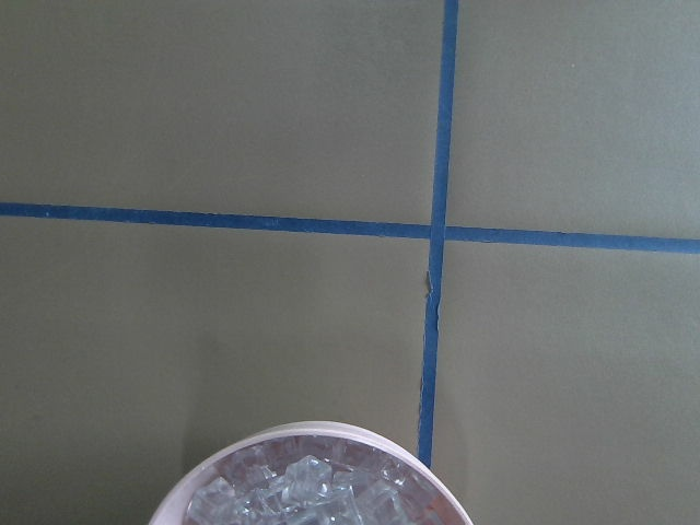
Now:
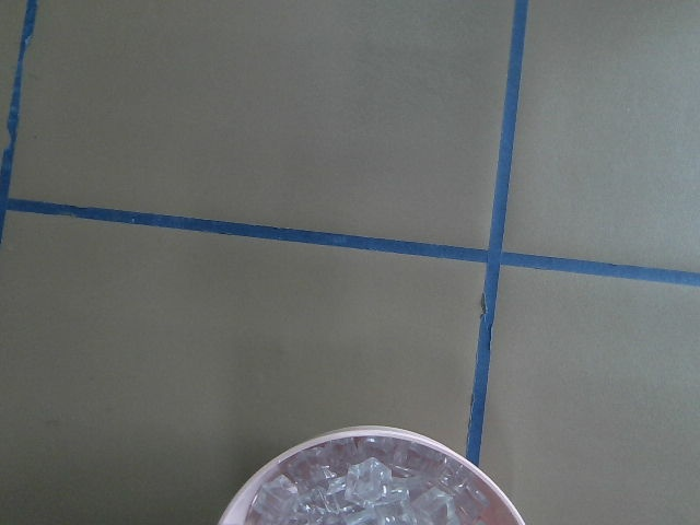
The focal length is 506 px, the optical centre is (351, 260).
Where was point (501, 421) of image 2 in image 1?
[453, 404]
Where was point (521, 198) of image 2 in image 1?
[463, 167]
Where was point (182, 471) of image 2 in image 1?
[120, 479]
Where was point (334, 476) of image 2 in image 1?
[274, 475]
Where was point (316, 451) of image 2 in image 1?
[255, 450]
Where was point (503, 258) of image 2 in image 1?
[447, 233]
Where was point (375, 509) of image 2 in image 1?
[317, 508]
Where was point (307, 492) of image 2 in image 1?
[246, 495]
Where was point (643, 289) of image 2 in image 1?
[595, 257]
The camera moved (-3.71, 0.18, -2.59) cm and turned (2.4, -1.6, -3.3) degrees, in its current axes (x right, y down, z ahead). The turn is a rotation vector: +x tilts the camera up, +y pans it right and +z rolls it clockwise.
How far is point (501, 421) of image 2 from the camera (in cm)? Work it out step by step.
Match in image 1: (453, 404)
Lens distortion: small
Without the rotation = (453, 404) rotated by (-2.4, 1.6, 3.3) degrees = (460, 434)
Parallax in x = 460 - 501 = -41 px
Pixels from centre = 460 - 351 = 109 px
Depth = (focal length · move right - pixels from centre · move ahead) / parallax = (506 · (-3.71) - 109 · (-2.59)) / (-41) = (-1877.26 - (-282.31)) / (-41) = -1594.95 / (-41) = 38.9 cm
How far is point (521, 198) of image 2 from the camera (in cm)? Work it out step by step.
Match in image 1: (463, 167)
Lens distortion: small
Without the rotation = (463, 167) rotated by (-2.4, 1.6, 3.3) degrees = (482, 195)
Parallax in x = 482 - 521 = -39 px
Pixels from centre = 482 - 351 = 131 px
Depth = (focal length · move right - pixels from centre · move ahead) / parallax = (506 · (-3.71) - 131 · (-2.59)) / (-39) = (-1877.26 - (-339.29)) / (-39) = -1537.97 / (-39) = 39.4 cm
